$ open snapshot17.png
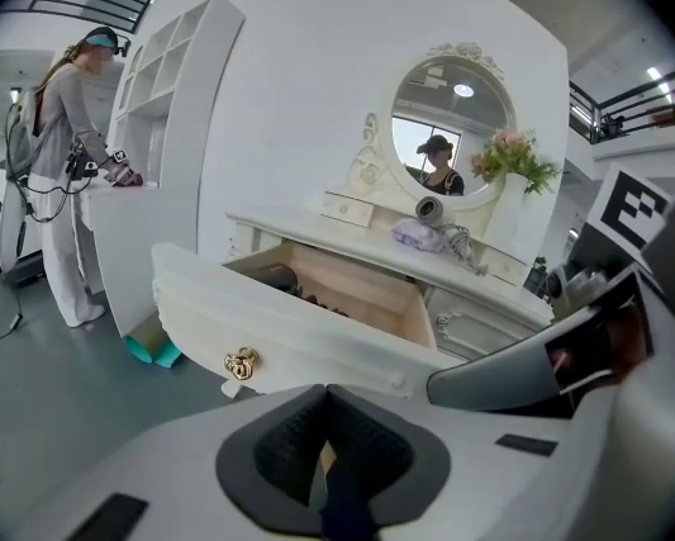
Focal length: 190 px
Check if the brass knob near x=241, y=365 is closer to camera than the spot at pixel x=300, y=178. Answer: yes
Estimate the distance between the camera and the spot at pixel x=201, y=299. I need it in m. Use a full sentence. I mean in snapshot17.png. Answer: Measured from the camera, the spot at pixel x=201, y=299 is 0.144 metres away.
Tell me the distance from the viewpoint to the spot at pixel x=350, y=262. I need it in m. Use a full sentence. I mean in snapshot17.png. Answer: The spot at pixel x=350, y=262 lies at roughly 0.413 metres from the camera.
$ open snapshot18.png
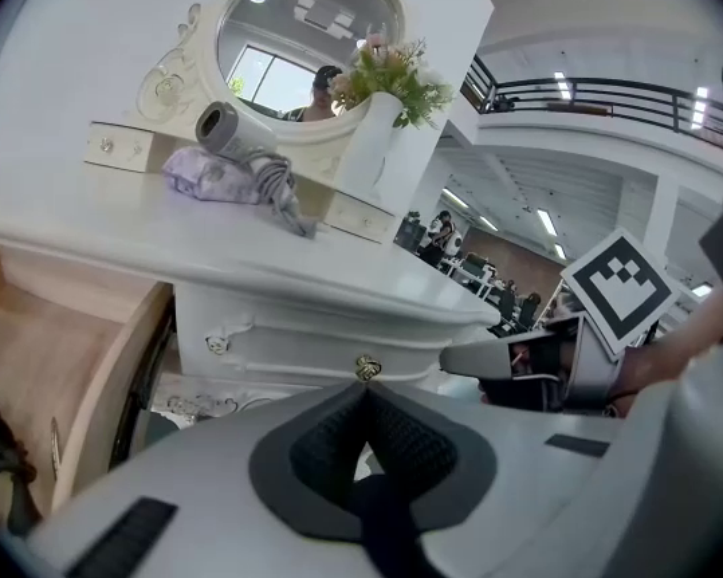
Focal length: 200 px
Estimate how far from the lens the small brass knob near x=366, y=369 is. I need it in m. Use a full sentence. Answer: The depth of the small brass knob near x=366, y=369 is 0.225 metres.
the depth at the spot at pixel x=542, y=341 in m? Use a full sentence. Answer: The spot at pixel x=542, y=341 is at a depth of 0.112 metres.
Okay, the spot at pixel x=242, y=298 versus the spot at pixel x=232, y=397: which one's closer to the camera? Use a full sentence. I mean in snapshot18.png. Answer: The nearer to the camera, of the spot at pixel x=242, y=298 and the spot at pixel x=232, y=397, is the spot at pixel x=242, y=298.
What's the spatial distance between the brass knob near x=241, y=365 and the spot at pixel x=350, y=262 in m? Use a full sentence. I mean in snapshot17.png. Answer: A string stretched from the brass knob near x=241, y=365 to the spot at pixel x=350, y=262 would measure 0.310 metres.
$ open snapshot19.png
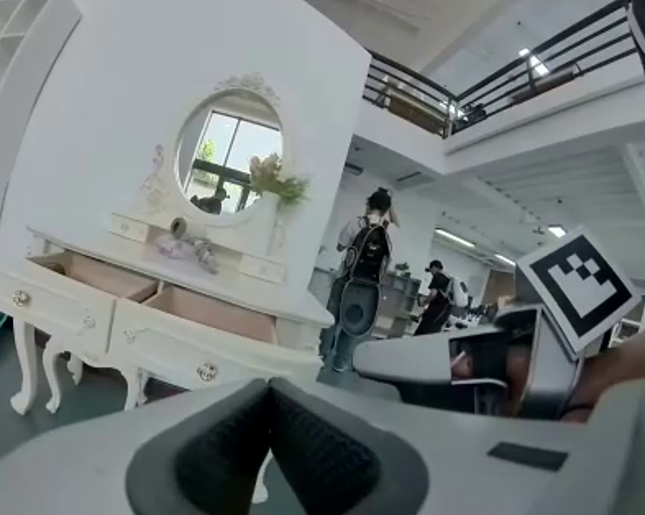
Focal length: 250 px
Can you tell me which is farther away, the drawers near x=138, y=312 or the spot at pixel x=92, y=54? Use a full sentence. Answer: Comparing how far the drawers near x=138, y=312 and the spot at pixel x=92, y=54 are from the camera, the farther is the spot at pixel x=92, y=54.
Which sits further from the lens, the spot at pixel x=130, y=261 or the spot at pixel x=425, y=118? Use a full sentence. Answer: Between the spot at pixel x=425, y=118 and the spot at pixel x=130, y=261, the greater distance from the camera belongs to the spot at pixel x=425, y=118.
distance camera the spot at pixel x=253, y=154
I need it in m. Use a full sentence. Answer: From the lens, the spot at pixel x=253, y=154 is about 0.980 metres away.
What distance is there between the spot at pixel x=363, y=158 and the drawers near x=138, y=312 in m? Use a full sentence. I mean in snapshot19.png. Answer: The Euclidean distance from the spot at pixel x=363, y=158 to the drawers near x=138, y=312 measures 3.634 metres.
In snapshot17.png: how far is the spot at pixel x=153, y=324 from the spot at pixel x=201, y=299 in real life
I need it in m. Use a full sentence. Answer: The real-world distance between the spot at pixel x=201, y=299 and the spot at pixel x=153, y=324 is approximately 0.976 metres.
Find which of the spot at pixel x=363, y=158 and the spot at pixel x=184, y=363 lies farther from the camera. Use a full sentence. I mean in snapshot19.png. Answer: Out of the spot at pixel x=363, y=158 and the spot at pixel x=184, y=363, the one further from the camera is the spot at pixel x=363, y=158.
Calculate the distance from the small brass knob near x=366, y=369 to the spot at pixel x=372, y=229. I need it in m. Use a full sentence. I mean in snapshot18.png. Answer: In the real scene, the small brass knob near x=366, y=369 and the spot at pixel x=372, y=229 are separated by 0.336 metres, point to point.
